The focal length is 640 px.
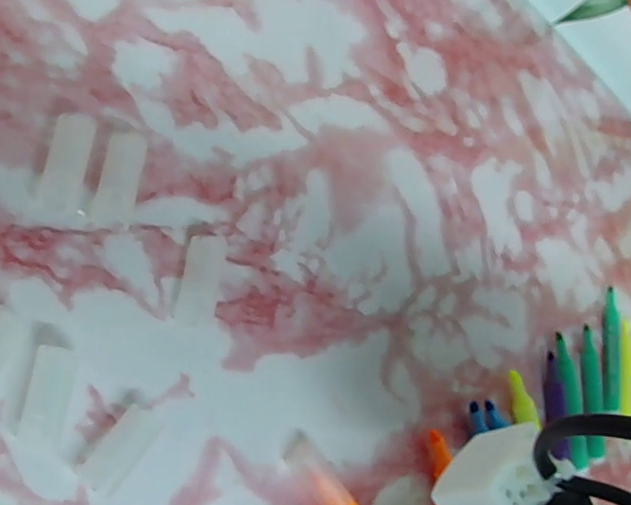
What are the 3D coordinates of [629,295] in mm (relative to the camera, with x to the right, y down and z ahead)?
(340, 47, 622)

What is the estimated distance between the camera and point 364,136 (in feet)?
1.145

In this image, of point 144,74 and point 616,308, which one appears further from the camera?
point 616,308

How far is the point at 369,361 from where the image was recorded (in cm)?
32.2

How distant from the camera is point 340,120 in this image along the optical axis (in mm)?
338

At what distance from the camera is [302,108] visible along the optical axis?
12.54 inches

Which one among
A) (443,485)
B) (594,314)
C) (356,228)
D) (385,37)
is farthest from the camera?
(594,314)

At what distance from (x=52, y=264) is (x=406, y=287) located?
198 mm

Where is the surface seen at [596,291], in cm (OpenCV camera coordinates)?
(26.3, 3.7, 55.1)

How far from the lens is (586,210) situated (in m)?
0.564

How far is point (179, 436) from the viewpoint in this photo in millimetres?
240

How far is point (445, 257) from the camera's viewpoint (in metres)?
0.381

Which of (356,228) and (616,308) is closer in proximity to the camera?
(356,228)

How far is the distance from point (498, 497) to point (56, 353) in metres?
0.165

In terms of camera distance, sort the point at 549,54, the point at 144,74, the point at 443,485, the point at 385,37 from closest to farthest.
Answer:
1. the point at 443,485
2. the point at 144,74
3. the point at 385,37
4. the point at 549,54

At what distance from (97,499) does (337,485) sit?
4.84 inches

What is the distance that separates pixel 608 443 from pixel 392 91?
15.50 inches

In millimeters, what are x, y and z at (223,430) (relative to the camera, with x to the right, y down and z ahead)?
(-37, 73, 255)

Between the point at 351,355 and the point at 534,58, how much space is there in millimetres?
376

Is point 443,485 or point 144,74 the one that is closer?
point 443,485

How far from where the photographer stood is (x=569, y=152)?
0.558 meters

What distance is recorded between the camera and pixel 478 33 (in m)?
0.476

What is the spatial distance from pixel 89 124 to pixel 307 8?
161mm
